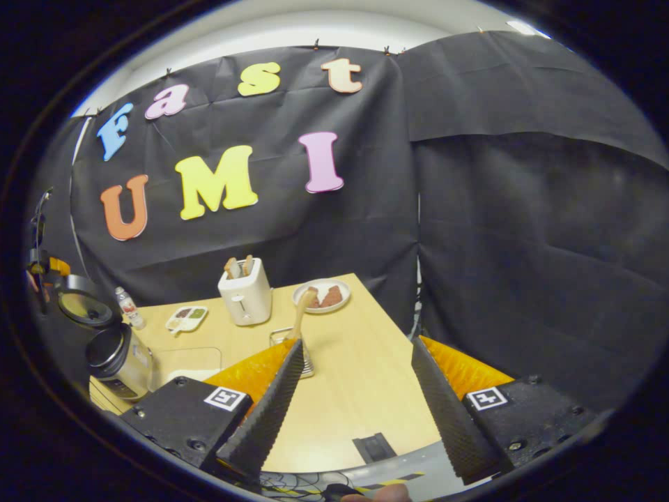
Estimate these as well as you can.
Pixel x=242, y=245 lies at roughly 912 millimetres from the camera.
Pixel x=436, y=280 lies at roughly 1021 millimetres from the camera.
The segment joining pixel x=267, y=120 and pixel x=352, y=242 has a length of 775 millimetres.
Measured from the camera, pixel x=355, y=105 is 859 millimetres away.
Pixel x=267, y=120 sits 819 millimetres from the camera.
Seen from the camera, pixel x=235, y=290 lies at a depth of 595 millimetres.
